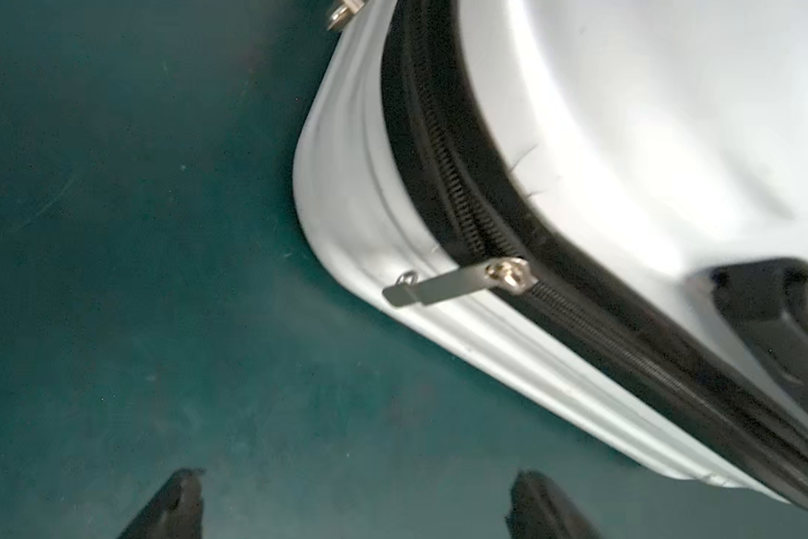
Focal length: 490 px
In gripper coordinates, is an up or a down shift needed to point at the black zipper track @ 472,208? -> Up.
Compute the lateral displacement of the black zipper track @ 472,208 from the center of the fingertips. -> Right 3.4 cm.
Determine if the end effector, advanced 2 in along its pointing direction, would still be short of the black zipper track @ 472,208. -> Yes.
